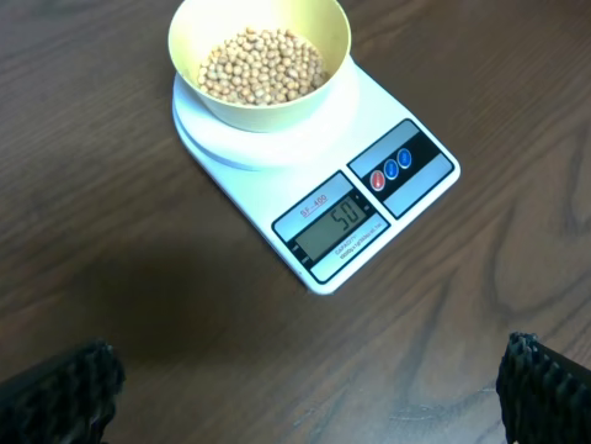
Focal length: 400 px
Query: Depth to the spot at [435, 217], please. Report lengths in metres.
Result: around 0.30 meters
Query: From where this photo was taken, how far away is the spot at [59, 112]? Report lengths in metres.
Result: around 0.34 meters
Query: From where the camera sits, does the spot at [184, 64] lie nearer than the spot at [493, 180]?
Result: yep
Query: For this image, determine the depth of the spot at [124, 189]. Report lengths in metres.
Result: around 0.31 meters
